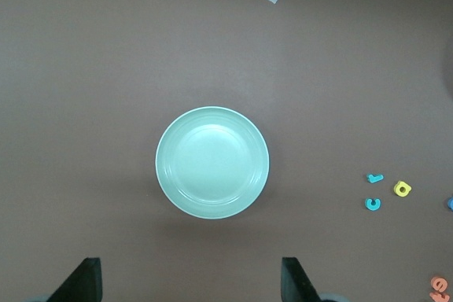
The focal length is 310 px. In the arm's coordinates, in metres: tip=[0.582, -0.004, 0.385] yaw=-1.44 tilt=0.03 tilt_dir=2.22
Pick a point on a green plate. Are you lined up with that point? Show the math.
Green plate: at (211, 159)
Spot straight below the gripper: (212, 161)
Gap right in the picture ≈ -0.001 m
Gap up in the picture ≈ 0.003 m
Picture right, in the arm's axes = (cos(yaw), sin(yaw)) = (cos(-1.44), sin(-1.44)) = (0.130, -0.991)
Picture up, in the arm's axes = (-sin(yaw), cos(yaw)) = (0.991, 0.130)
Move = gap right * picture right + gap up * picture up = -0.001 * (0.130, -0.991) + 0.003 * (0.991, 0.130) = (0.003, 0.001) m
Goal = tip + move = (0.582, -0.004) + (0.003, 0.001) = (0.585, -0.003) m
Length of the move = sqrt(0.003^2 + 0.001^2) = 0.003 m
Lined up (within 0.02 m)? 0.003 < 0.02, so yes
